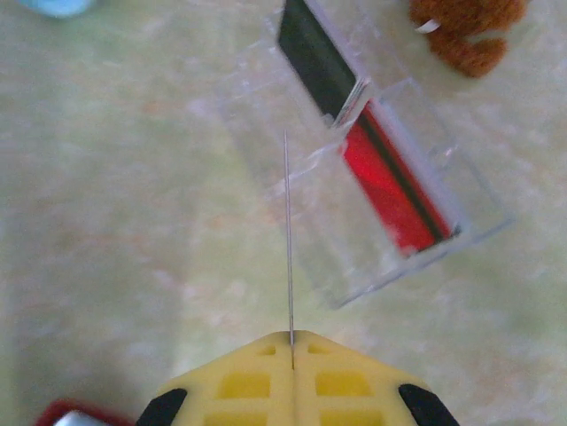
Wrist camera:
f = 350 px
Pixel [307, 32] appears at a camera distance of 0.224 meters.
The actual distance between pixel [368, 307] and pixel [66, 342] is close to 0.228 meters.
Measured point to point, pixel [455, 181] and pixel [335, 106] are 0.134 meters apart.
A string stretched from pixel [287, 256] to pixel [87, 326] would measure 0.159 meters.
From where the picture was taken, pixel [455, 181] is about 0.291 meters away.
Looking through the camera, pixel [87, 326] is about 0.257 meters away.
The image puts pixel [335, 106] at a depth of 0.231 meters.
